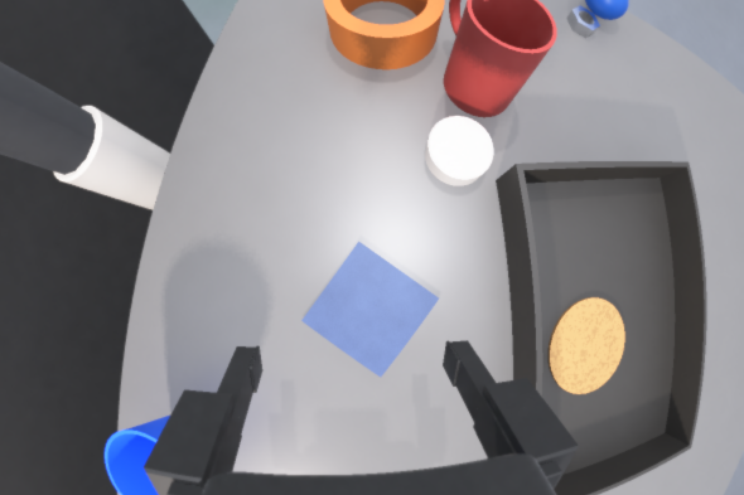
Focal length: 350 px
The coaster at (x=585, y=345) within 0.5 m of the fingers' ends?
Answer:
yes
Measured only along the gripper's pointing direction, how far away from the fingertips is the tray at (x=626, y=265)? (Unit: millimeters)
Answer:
84 mm
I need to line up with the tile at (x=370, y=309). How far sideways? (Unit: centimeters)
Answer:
right 1.9 cm
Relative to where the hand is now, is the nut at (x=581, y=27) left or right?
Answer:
right
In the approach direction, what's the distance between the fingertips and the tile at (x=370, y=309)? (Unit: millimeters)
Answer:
102 mm
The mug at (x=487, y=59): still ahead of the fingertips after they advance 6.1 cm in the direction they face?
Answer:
yes
